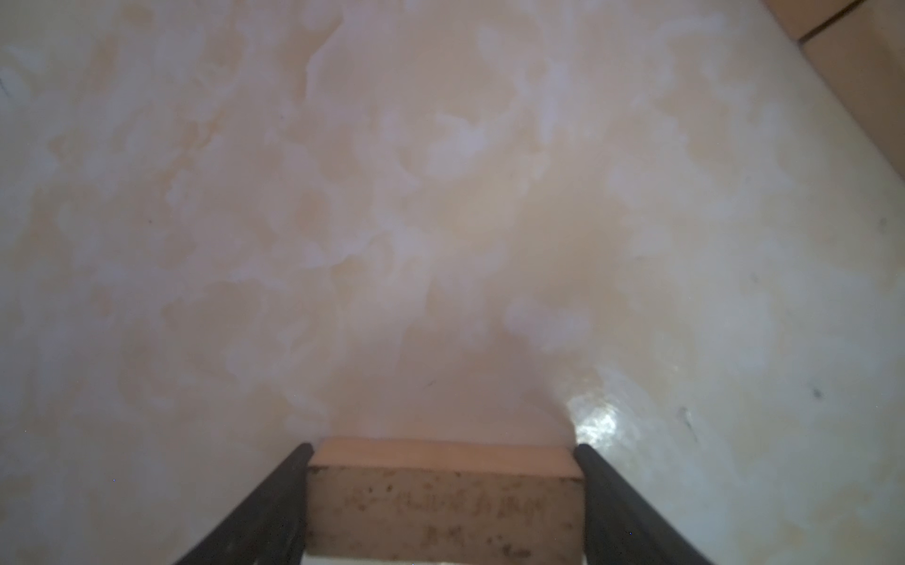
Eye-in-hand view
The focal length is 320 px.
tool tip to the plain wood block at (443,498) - 1.2 centimetres
